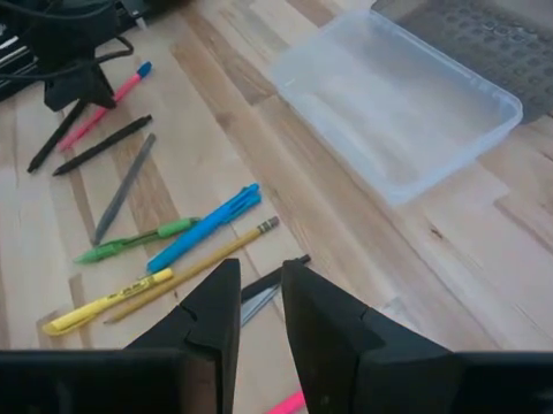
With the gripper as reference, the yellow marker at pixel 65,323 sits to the left.
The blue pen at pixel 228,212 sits 0.259 m from the gripper's fingertips.
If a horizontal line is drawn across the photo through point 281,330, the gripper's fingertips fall above it.
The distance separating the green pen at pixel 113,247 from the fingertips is 0.306 m.
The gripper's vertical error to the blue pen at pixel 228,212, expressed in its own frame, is 0.076 m down.
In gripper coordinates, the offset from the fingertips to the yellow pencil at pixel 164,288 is 0.067 m to the left, 0.138 m down and 0.208 m forward.
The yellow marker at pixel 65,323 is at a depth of 0.357 m.
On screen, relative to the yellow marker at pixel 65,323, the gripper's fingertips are higher.
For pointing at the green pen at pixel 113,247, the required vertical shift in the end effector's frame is down.
